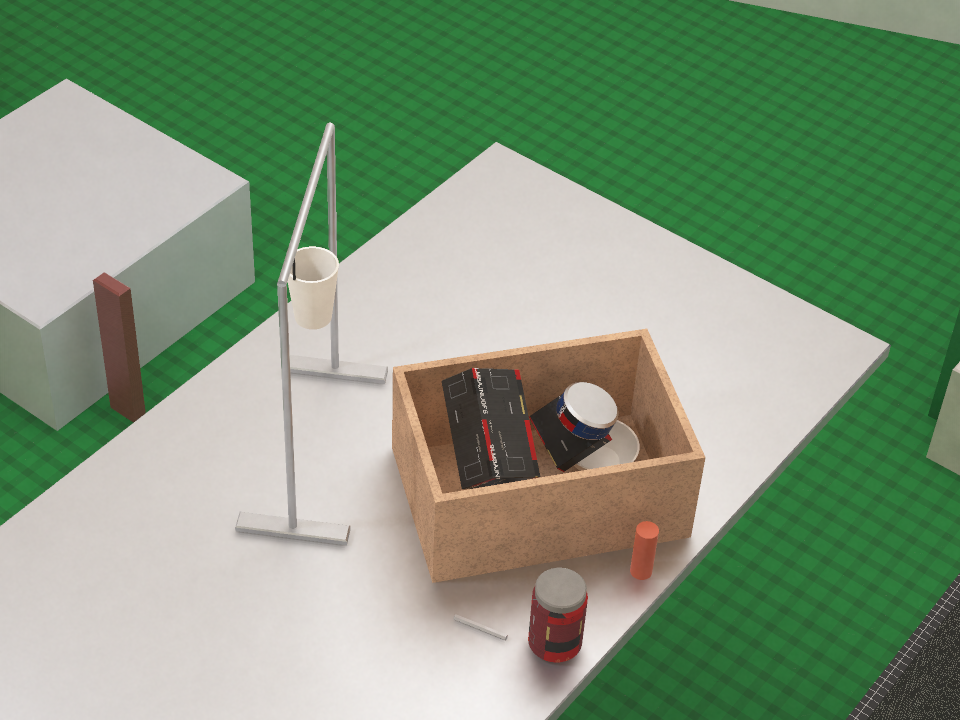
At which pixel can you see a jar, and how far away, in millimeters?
(558, 615), 2484 millimeters

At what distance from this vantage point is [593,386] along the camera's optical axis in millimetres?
2724

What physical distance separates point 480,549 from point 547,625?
6.82 inches

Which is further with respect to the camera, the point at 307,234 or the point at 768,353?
the point at 307,234

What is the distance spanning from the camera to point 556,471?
280.0 centimetres

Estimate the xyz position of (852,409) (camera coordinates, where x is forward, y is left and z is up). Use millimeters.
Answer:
(4102, -802, -107)

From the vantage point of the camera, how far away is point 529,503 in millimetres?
2578

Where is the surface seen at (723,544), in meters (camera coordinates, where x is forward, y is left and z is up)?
(3.819, -0.488, -0.370)

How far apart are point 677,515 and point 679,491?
0.052 meters

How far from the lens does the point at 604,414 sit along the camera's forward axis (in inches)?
106.00

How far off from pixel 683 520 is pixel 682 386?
31.1cm

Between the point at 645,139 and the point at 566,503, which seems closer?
the point at 566,503

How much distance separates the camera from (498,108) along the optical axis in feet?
15.772

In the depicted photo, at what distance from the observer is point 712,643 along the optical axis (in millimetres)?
3643

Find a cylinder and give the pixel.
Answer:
(644, 550)

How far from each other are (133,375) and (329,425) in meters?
1.153

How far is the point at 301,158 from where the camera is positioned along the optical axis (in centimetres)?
463.5

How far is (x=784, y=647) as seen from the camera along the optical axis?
3.643m

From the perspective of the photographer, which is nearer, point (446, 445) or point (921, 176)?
point (446, 445)
